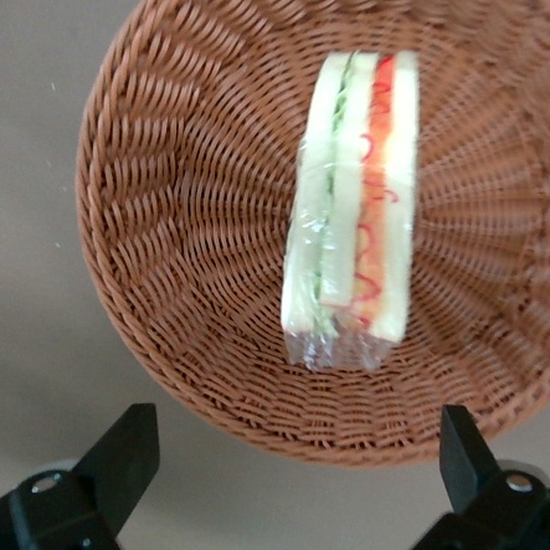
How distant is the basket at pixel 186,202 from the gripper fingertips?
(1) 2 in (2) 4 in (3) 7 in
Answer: 3
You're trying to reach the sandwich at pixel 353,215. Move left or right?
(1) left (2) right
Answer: 2
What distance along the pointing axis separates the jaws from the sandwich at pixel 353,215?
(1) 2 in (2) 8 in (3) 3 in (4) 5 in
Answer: 1
